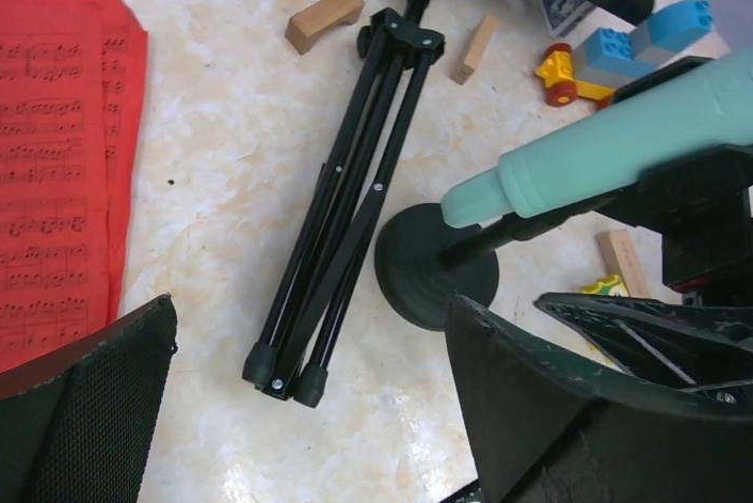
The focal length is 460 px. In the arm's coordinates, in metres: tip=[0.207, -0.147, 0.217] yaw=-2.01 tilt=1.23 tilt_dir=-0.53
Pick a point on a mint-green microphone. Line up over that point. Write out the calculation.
Mint-green microphone: pixel (690, 114)
Spot straight below the gripper: (257, 358)
Error right in the image ≈ 0.127 m
Error up in the image ≈ 0.064 m
Image right, in the arm's axes = (cos(yaw), sin(yaw)) = (cos(-2.01), sin(-2.01)) = (-0.425, -0.905)
Image up, in the arm's axes = (-sin(yaw), cos(yaw)) = (0.905, -0.425)
Move = error right * image right + error up * image up = 0.127 * (-0.425, -0.905) + 0.064 * (0.905, -0.425) = (0.004, -0.142) m
Goal = tip + move = (0.207, -0.147) + (0.004, -0.142) = (0.211, -0.289) m
Distance to move = sqrt(0.004^2 + (-0.142)^2) = 0.142 m
Lined up before moving (within 0.02 m)? 0.142 >= 0.02, so no
